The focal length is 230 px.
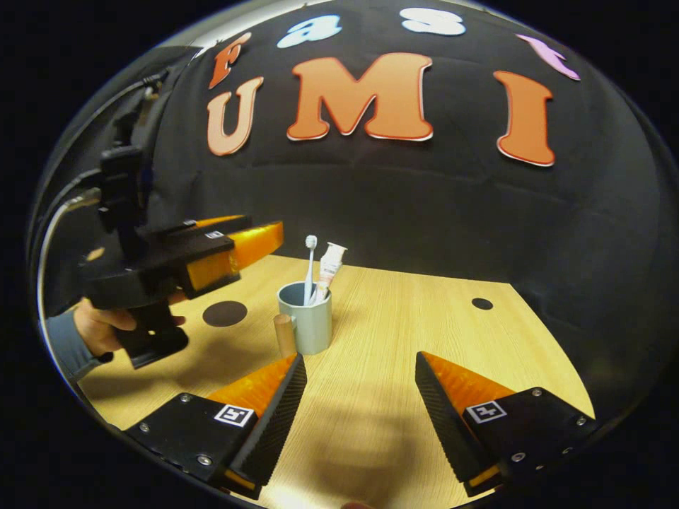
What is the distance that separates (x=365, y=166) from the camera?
509 mm

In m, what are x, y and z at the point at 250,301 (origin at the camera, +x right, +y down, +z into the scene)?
(-0.199, 0.117, 0.466)

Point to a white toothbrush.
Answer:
[310,263]

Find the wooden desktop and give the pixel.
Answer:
[390,339]

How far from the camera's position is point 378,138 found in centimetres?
46.2

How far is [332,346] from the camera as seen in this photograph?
338 mm

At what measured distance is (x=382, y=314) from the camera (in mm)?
433

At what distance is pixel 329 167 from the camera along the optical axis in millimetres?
543

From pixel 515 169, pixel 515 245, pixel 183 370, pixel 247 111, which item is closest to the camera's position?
pixel 183 370

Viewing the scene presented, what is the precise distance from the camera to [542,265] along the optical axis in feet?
1.433

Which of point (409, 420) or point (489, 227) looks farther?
point (489, 227)

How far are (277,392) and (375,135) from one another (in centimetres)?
55.3

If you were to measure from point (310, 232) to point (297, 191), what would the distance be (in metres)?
0.143

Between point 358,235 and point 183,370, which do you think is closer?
point 183,370

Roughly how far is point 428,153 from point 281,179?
405mm

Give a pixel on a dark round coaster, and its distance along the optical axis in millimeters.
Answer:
[225, 313], 411 millimeters

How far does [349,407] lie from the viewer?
21.6 centimetres

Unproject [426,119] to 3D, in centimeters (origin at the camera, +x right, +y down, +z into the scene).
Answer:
(18.9, -34.8, 39.6)

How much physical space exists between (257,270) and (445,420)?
63.7cm

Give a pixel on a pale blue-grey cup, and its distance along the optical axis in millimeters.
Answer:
(308, 325), 296 millimeters

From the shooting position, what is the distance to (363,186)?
539 millimetres
